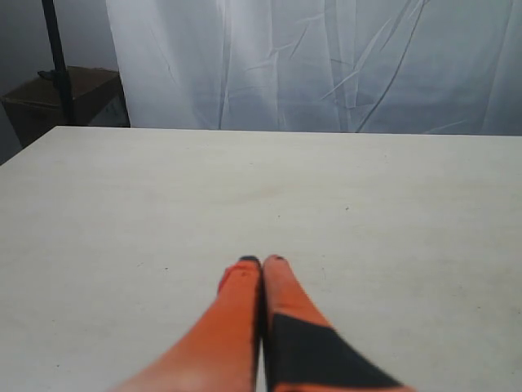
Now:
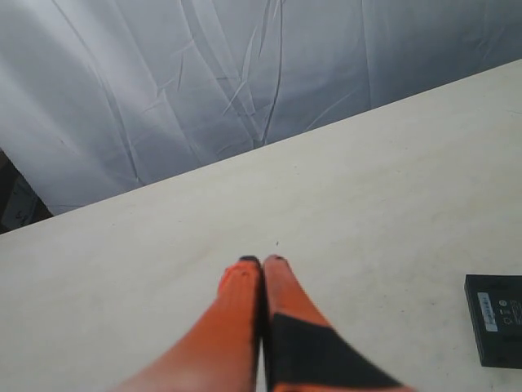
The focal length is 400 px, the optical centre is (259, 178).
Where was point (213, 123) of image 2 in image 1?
[309, 104]
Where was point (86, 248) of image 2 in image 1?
[156, 157]
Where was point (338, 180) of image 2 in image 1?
[430, 179]
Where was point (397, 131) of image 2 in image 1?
[509, 159]
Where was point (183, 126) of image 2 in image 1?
[280, 97]
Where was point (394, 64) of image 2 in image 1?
[518, 106]
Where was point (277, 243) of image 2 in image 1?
[347, 209]
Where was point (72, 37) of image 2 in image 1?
out of view
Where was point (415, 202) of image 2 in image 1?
[517, 220]
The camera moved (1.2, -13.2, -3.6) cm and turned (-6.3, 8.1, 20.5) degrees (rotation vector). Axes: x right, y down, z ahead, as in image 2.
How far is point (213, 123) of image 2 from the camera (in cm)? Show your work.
Match in image 1: (309, 104)
Lens distortion: small
With the camera's turn undone = (309, 104) rotated by (6.3, -8.1, -20.5) degrees = (216, 55)
Parallax in y = 55 − 123 = -68 px
Pixels from centre = 55 − 178 = -123 px
Depth = (focal length × move down − pixels from centre × move ahead) / parallax = (400 × (-13.2) − (-123) × (-3.6)) / (-68) = (-5280 − 442.8) / (-68) = -5722.8 / (-68) = 84.2 cm
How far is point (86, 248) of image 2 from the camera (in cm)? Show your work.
Match in image 1: (156, 157)
Lens distortion: small
With the camera's turn undone = (156, 157) rotated by (6.3, -8.1, -20.5) degrees = (84, 161)
Parallax in y = 161 − 248 = -87 px
Pixels from centre = 161 − 178 = -17 px
Depth = (focal length × move down − pixels from centre × move ahead) / parallax = (400 × (-13.2) − (-17) × (-3.6)) / (-87) = (-5280 − 61.2) / (-87) = -5341.2 / (-87) = 61.4 cm
